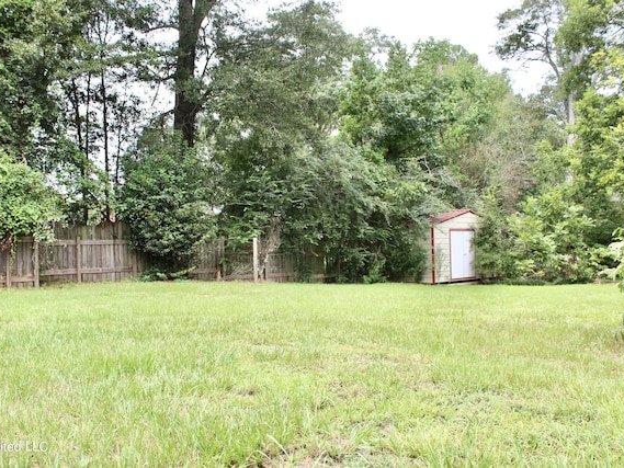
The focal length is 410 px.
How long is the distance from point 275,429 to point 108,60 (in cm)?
1091

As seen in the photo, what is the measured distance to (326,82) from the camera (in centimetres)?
1540

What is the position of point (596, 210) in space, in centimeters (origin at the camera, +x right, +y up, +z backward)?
(958, 78, -1423)

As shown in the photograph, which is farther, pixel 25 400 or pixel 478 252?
pixel 478 252

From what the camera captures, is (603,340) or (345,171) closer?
(603,340)

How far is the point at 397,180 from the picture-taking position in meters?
13.1

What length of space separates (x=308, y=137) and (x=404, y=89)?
4.90 metres

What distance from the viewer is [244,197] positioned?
11.8 meters

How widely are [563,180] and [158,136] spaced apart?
54.1 ft

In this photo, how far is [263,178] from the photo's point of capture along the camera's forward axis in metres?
11.5

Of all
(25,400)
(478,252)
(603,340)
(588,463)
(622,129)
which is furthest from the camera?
(478,252)

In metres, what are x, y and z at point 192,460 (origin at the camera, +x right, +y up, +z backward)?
(-0.43, -0.82, -1.48)

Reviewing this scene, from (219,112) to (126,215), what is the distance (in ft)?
12.8

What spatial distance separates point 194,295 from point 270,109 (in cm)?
621

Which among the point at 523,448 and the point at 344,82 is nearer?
the point at 523,448

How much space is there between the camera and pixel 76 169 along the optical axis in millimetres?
10103

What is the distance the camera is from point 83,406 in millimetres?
1926

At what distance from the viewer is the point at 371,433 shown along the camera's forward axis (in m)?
1.74

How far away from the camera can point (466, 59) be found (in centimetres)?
2757

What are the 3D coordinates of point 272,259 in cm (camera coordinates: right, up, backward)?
(-119, -75, -1237)

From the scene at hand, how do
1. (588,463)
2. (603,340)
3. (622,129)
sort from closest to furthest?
(588,463)
(603,340)
(622,129)

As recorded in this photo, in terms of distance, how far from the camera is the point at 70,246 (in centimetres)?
1022

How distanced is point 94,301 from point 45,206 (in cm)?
401
